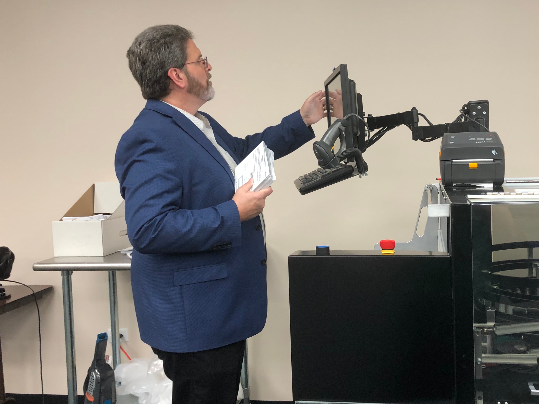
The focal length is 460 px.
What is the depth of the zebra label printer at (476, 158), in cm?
114.9
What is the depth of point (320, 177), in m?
1.105
